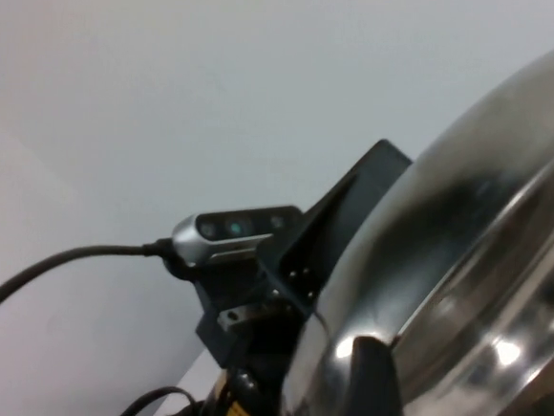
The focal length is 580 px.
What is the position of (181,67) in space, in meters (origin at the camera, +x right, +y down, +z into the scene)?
(-0.111, -0.162, 0.677)

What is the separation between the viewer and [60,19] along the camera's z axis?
647 mm

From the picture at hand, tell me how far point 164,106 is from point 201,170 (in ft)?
0.32

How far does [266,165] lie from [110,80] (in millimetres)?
220

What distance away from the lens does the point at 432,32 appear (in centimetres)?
54.6

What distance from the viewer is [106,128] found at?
71.7cm

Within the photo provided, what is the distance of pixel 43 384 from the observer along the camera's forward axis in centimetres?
81.5

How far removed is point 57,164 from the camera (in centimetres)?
73.5

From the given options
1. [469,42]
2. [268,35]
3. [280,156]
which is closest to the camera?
[469,42]

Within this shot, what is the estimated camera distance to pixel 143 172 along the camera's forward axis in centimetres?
74.9

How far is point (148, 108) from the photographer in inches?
27.79

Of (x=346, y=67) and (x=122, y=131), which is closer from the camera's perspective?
(x=346, y=67)

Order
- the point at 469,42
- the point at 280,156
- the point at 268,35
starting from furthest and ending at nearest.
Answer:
the point at 280,156 → the point at 268,35 → the point at 469,42

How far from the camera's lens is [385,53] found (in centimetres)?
58.1

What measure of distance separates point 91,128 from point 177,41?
15.6 centimetres

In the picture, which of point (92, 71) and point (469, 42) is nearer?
point (469, 42)

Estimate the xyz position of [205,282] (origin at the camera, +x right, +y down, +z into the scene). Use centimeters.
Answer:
(-3.6, 3.7, 29.0)

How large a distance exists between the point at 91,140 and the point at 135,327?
0.897 ft

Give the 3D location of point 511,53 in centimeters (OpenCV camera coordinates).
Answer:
(20.9, -13.8, 52.5)

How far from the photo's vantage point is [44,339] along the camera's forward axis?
30.98 inches

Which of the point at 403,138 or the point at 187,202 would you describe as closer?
the point at 403,138

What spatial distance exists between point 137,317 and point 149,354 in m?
0.07

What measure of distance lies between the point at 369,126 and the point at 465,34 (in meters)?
0.15
